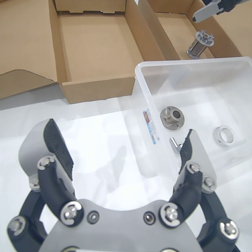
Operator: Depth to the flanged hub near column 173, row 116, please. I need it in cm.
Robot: 29.9
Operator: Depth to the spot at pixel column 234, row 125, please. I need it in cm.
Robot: 35.6
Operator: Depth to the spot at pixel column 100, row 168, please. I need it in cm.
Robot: 24.6
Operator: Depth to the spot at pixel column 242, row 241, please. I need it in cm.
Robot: 25.6
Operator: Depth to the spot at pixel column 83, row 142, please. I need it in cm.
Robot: 25.4
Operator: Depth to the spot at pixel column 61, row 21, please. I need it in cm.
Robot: 34.1
